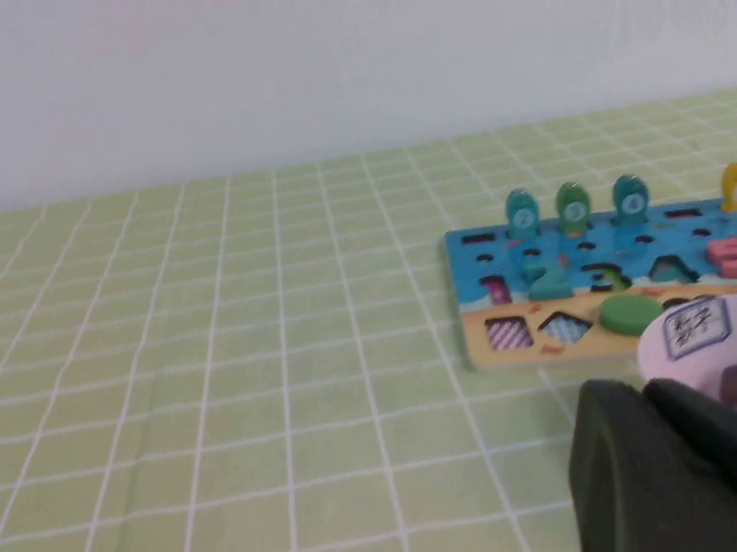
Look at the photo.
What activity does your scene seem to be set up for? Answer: Placing pieces into a shape puzzle
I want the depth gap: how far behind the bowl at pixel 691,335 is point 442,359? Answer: 6.5 centimeters
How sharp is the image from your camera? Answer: The image is somewhat soft and blurry, with fine details smeared.
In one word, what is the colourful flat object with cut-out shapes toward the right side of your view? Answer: Puzzle
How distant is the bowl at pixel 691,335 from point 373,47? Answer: 48.1 centimeters
